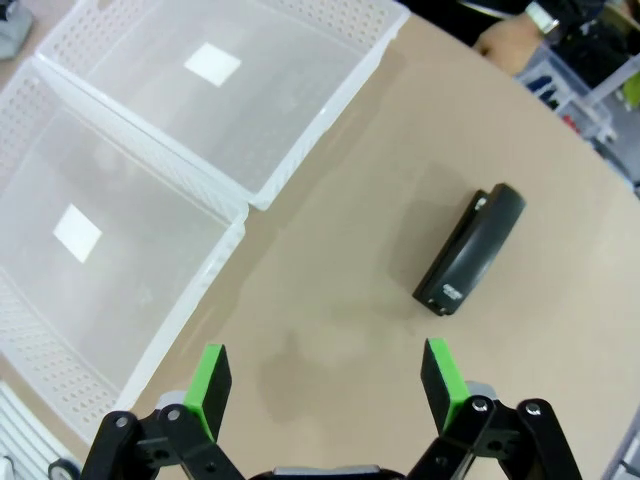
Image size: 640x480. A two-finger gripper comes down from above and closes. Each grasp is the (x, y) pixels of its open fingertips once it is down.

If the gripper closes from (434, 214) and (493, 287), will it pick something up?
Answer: Yes

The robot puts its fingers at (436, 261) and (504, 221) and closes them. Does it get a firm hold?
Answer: No

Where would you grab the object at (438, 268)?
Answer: [[425, 227], [511, 255]]

